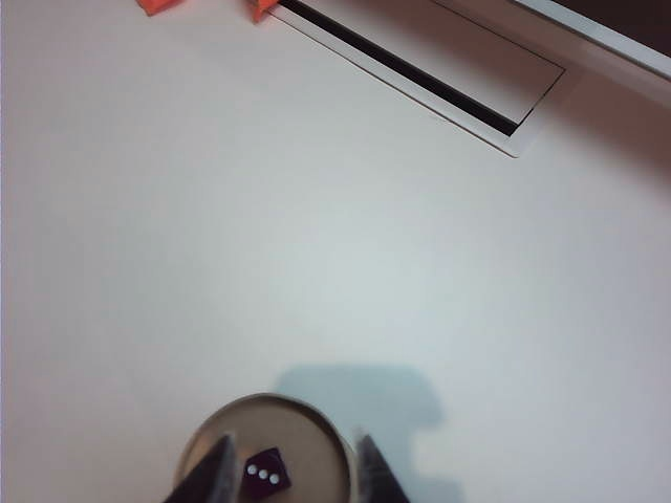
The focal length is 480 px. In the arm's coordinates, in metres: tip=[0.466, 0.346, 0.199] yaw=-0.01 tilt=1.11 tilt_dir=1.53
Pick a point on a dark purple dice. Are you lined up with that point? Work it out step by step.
Dark purple dice: at (264, 474)
Where the gripper would land if lowered vertically: (301, 475)
Error right in the image ≈ -0.010 m
Error up in the image ≈ 0.000 m
Image right, in the arm's axes = (cos(yaw), sin(yaw)) = (cos(-0.01), sin(-0.01)) = (1.000, -0.010)
Image up, in the arm's axes = (-sin(yaw), cos(yaw)) = (0.010, 1.000)
Move = error right × image right + error up × image up = -0.010 × (1.000, -0.010) + 0.000 × (0.010, 1.000) = (-0.010, 0.000) m
Target = tip + move = (0.466, 0.346) + (-0.010, 0.000) = (0.456, 0.346) m
Distance to move = √((-0.010)² + 0.000²) = 0.010 m
Lined up (within 0.02 m)? 0.010 < 0.02, so yes
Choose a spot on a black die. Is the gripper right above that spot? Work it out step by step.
Black die: at (266, 450)
Where the gripper would land if lowered vertically: (301, 475)
Error right in the image ≈ -0.011 m
Error up in the image ≈ 0.006 m
Image right, in the arm's axes = (cos(yaw), sin(yaw)) = (cos(-0.01), sin(-0.01)) = (1.000, -0.010)
Image up, in the arm's axes = (-sin(yaw), cos(yaw)) = (0.010, 1.000)
Move = error right × image right + error up × image up = -0.011 × (1.000, -0.010) + 0.006 × (0.010, 1.000) = (-0.011, 0.006) m
Target = tip + move = (0.466, 0.346) + (-0.011, 0.006) = (0.455, 0.352) m
Distance to move = √((-0.011)² + 0.006²) = 0.013 m
Lined up (within 0.02 m)? 0.013 < 0.02, so yes
